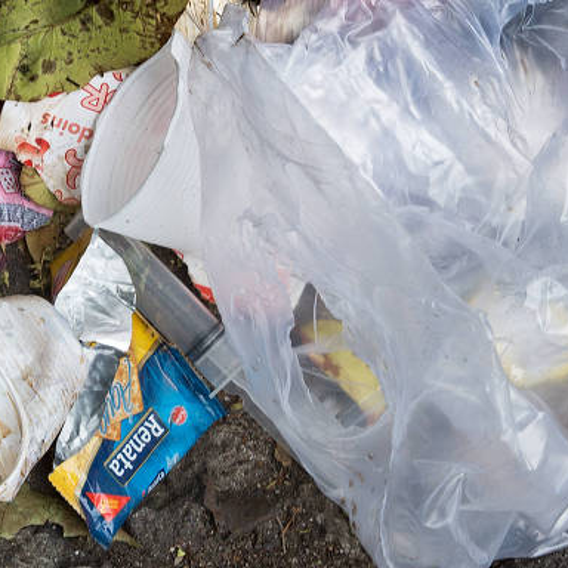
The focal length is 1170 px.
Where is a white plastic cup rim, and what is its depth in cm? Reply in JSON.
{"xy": [145, 156], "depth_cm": 37.0}
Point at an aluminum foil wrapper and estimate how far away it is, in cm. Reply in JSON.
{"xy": [98, 332], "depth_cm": 38.9}
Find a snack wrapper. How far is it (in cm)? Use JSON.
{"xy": [138, 434], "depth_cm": 38.9}
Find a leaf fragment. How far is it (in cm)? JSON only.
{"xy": [17, 518], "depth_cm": 38.2}
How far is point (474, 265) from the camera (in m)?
0.35
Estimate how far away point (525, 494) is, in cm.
35.1
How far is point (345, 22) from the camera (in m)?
0.37
